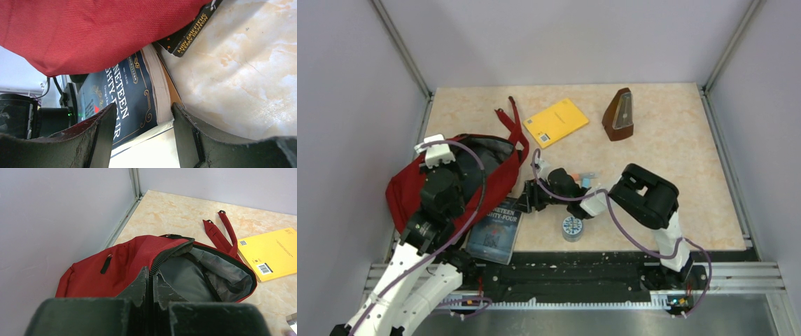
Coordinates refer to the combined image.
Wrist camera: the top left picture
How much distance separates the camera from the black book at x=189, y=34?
~5.4 inches
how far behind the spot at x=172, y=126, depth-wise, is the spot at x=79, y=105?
~5.9 inches
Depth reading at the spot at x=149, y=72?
~5.8 inches
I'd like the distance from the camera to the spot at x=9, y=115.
~9.4 inches
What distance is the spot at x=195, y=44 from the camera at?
~5.8 inches
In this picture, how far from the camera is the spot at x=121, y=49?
~5.2 inches
